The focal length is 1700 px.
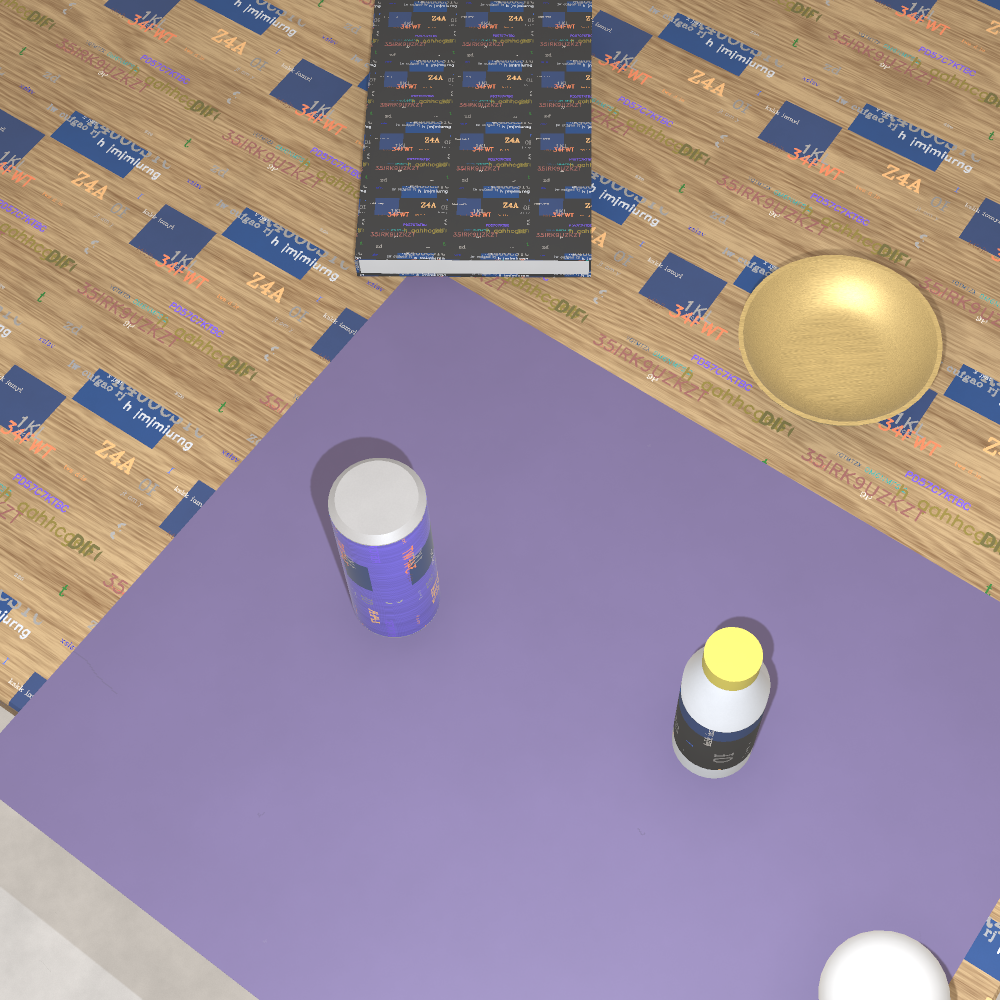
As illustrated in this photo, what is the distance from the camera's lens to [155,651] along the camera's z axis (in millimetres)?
1016

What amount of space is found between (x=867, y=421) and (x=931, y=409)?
0.06 m

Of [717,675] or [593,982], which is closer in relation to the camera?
[717,675]

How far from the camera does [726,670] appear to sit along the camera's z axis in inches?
33.91

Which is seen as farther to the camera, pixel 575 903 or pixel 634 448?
pixel 634 448

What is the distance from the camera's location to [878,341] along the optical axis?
1098 millimetres

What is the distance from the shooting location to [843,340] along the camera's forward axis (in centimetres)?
109.9

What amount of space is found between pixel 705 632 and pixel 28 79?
0.64 m

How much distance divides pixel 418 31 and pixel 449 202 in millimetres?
153

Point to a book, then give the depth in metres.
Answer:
(478, 140), 1.162 metres

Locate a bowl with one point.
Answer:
(840,340)

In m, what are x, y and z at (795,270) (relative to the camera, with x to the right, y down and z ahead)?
(0.191, -0.148, 1.098)

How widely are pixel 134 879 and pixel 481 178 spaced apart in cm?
50.9

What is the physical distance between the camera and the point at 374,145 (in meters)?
1.16

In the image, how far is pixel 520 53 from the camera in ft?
3.93

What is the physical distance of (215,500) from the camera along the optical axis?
106.2 centimetres

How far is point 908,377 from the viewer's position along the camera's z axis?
3.527 ft

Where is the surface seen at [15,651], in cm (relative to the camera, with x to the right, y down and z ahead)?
(-29.0, 9.1, 101.9)

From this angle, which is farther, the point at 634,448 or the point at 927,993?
the point at 634,448
